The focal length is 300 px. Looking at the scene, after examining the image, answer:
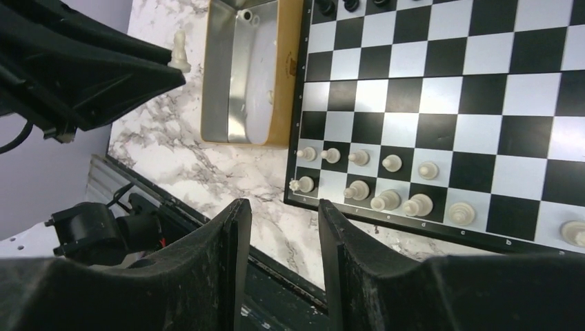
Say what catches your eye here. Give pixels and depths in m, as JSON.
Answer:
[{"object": "cream rows", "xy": [386, 200], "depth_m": 0.276}]

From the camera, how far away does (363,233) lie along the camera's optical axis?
0.318 ft

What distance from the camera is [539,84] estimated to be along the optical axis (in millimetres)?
221

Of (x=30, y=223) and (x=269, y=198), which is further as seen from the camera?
(x=30, y=223)

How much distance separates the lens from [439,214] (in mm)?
259

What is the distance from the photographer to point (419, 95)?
10.55 inches

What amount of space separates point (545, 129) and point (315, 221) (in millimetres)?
225

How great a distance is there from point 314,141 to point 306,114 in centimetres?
3.3

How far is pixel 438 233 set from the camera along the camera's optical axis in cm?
26.0

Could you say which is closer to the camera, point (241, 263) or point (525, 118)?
point (241, 263)

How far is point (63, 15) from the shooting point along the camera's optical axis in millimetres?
196

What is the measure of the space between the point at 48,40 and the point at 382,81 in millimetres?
257

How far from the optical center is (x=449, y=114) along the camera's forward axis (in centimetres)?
25.5

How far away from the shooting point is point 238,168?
41.7cm

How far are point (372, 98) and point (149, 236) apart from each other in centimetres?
40.5

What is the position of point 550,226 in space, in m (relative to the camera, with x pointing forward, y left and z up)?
(0.218, -0.188, -0.044)

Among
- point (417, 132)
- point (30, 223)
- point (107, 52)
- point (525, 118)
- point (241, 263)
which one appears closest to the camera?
point (241, 263)

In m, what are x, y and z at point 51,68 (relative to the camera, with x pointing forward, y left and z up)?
(0.189, 0.156, 0.063)
